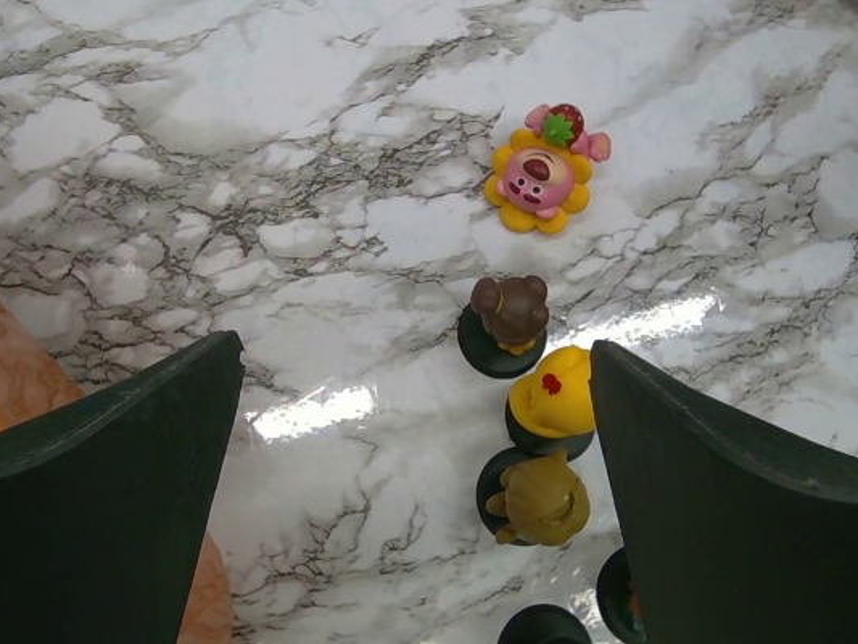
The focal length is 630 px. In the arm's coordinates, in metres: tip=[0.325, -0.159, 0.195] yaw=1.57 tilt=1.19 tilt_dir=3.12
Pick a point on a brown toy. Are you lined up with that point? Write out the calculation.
Brown toy: at (546, 504)
Going straight down, the gripper lands at: (400, 425)
Gap right in the picture ~ 0.060 m
Gap up in the picture ~ -0.037 m
Picture right, in the arm's axes = (cos(yaw), sin(yaw)) = (cos(1.57), sin(1.57)) = (0.001, 1.000)
Picture up, in the arm's axes = (-sin(yaw), cos(yaw)) = (-1.000, 0.001)
Move = gap right * picture right + gap up * picture up = 0.060 * (0.001, 1.000) + (-0.037) * (-1.000, 0.001) = (0.037, 0.060) m
Target = tip + move = (0.325, -0.159) + (0.037, 0.060) = (0.362, -0.099) m
Length of the move = sqrt(0.037**2 + 0.060**2) = 0.070 m
Lined up (within 0.02 m)? 0.070 >= 0.02, so no
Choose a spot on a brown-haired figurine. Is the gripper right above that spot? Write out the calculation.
Brown-haired figurine: at (503, 326)
Going straight down, the gripper lands at: (400, 425)
Gap right in the picture ~ 0.044 m
Gap up in the picture ~ 0.039 m
Picture right, in the arm's axes = (cos(yaw), sin(yaw)) = (cos(1.57), sin(1.57)) = (0.001, 1.000)
Picture up, in the arm's axes = (-sin(yaw), cos(yaw)) = (-1.000, 0.001)
Move = gap right * picture right + gap up * picture up = 0.044 * (0.001, 1.000) + 0.039 * (-1.000, 0.001) = (-0.039, 0.044) m
Target = tip + move = (0.325, -0.159) + (-0.039, 0.044) = (0.286, -0.115) m
Length of the move = sqrt((-0.039)**2 + 0.044**2) = 0.059 m
Lined up (within 0.02 m)? 0.059 >= 0.02, so no
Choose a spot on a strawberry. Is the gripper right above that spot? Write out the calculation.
Strawberry: at (564, 124)
Going straight down, the gripper lands at: (400, 425)
Gap right in the picture ~ 0.078 m
Gap up in the picture ~ 0.143 m
Picture right, in the arm's axes = (cos(yaw), sin(yaw)) = (cos(1.57), sin(1.57)) = (0.001, 1.000)
Picture up, in the arm's axes = (-sin(yaw), cos(yaw)) = (-1.000, 0.001)
Move = gap right * picture right + gap up * picture up = 0.078 * (0.001, 1.000) + 0.143 * (-1.000, 0.001) = (-0.143, 0.078) m
Target = tip + move = (0.325, -0.159) + (-0.143, 0.078) = (0.182, -0.081) m
Length of the move = sqrt((-0.143)**2 + 0.078**2) = 0.163 m
Lined up (within 0.02 m)? 0.163 >= 0.02, so no
